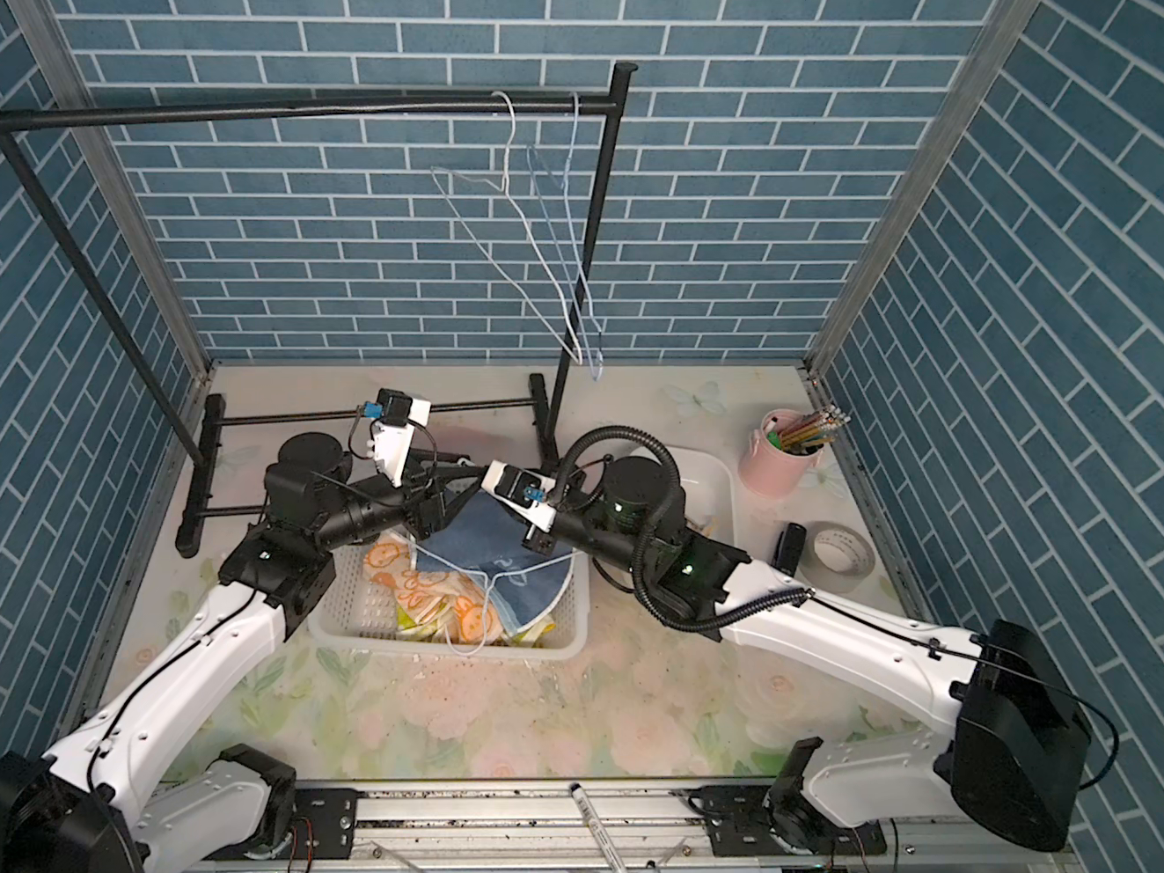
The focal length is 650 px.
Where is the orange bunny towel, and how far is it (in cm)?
(463, 606), 82.5 cm
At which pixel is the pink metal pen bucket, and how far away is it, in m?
(774, 473), 1.018 m
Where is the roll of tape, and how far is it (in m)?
(835, 559), 0.986 m
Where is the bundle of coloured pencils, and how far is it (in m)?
(817, 428), 0.933 m
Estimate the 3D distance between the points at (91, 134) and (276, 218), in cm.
26.2
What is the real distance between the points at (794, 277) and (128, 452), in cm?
115.3
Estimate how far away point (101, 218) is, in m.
0.968
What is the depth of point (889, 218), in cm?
102.4
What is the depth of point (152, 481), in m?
1.115
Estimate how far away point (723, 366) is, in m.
1.270
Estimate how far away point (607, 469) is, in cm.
59.1
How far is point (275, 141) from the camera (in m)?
0.935
